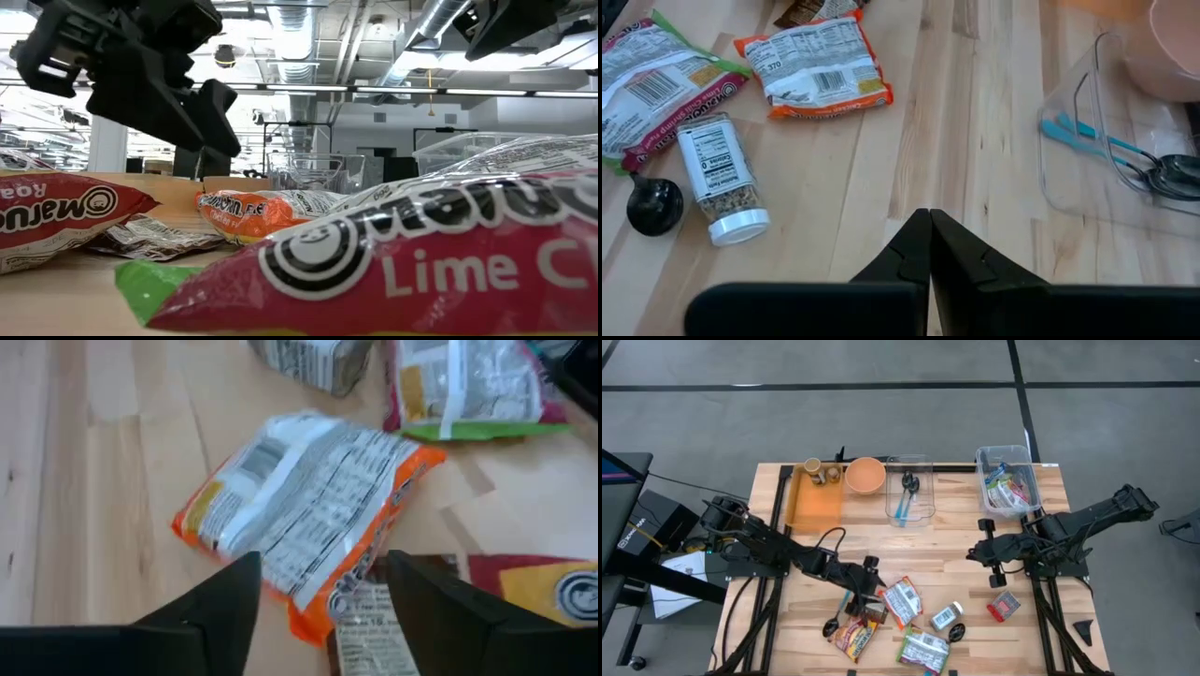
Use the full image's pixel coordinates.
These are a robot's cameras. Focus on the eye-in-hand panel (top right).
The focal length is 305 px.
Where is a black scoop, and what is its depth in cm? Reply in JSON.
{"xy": [653, 205], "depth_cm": 24.5}
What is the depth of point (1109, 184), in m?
0.365
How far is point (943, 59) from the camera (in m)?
0.384
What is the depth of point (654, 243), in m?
0.254
